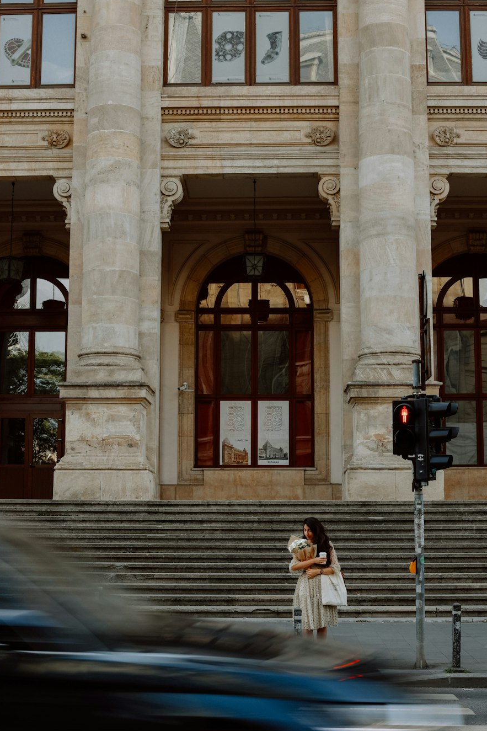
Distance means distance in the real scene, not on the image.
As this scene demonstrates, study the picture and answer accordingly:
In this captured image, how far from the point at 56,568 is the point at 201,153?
1981 centimetres

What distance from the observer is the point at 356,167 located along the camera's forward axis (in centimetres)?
2284

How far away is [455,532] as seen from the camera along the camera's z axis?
17612 mm

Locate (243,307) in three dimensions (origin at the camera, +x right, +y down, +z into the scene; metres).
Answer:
(0.00, -1.59, 27.72)

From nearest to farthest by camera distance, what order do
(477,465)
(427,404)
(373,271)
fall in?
(427,404) < (373,271) < (477,465)

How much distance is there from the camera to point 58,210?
27111 millimetres

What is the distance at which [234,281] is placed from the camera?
27.8m

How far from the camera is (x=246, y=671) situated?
12.9 ft

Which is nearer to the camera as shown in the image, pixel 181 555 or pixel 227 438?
pixel 181 555

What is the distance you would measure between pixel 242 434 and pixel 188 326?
3.22 meters

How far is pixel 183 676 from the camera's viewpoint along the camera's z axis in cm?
386

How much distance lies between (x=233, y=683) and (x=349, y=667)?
64cm

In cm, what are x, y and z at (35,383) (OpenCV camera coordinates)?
(-561, 48, 2761)

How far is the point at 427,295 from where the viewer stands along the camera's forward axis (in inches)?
487

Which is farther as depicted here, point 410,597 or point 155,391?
point 155,391

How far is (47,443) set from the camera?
89.4 feet

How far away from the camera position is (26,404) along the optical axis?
27.4m

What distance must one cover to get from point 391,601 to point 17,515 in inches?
271

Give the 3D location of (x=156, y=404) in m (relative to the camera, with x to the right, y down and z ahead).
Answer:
(-1.89, 0.85, 22.21)

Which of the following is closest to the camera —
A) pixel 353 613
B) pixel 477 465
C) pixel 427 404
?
pixel 427 404

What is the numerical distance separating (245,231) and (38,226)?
5.58 meters

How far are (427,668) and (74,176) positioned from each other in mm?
15521

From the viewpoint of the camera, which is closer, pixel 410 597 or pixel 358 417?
pixel 410 597
